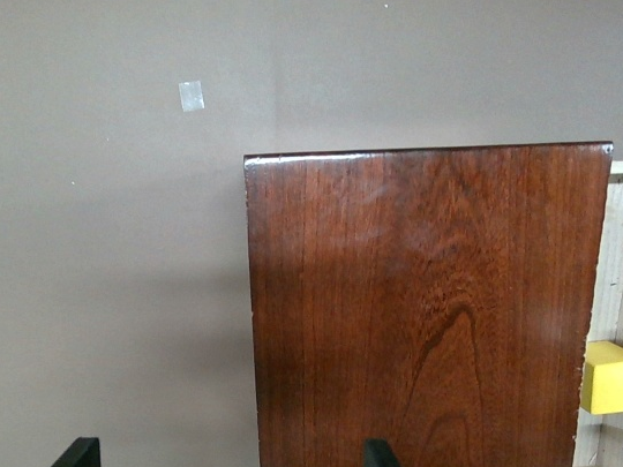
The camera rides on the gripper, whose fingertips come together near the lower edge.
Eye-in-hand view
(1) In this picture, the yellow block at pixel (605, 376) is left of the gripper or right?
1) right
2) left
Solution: 1) right
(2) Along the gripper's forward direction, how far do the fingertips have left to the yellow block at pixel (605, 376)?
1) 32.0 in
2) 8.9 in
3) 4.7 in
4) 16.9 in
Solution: 2) 8.9 in
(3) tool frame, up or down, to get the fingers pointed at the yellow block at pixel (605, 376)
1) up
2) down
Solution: 2) down
